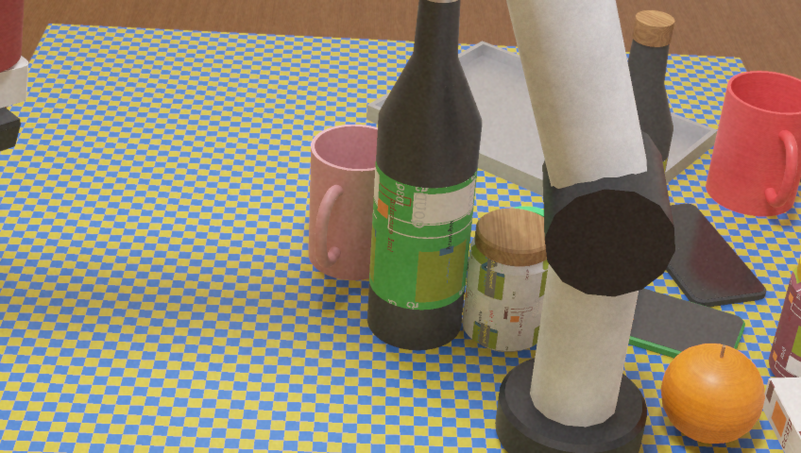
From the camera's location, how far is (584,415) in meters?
0.92

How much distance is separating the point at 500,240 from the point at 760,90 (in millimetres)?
389

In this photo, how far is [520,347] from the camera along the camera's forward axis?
3.415 feet

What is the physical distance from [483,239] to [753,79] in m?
0.39

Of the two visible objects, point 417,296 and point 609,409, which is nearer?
point 609,409

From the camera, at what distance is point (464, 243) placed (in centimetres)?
100.8

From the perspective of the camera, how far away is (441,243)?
991mm

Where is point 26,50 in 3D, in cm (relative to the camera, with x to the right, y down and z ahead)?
(-81.3, -38.3, 290.9)

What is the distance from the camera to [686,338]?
106.3cm

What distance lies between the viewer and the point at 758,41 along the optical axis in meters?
3.16

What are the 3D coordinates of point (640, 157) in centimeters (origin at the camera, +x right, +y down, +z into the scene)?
(14.9, -4.3, 82.8)

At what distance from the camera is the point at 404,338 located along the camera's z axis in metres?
1.04

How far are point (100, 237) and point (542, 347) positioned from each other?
0.43 metres

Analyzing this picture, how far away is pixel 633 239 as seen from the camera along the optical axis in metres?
0.82

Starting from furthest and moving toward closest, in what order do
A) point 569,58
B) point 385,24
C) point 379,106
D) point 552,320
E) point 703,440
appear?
point 385,24 → point 379,106 → point 703,440 → point 552,320 → point 569,58

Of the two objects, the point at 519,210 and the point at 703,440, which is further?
the point at 519,210

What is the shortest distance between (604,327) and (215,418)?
290mm
